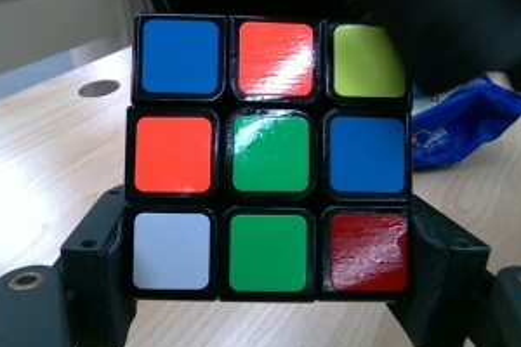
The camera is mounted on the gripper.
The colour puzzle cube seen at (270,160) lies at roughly 3 in from the camera.
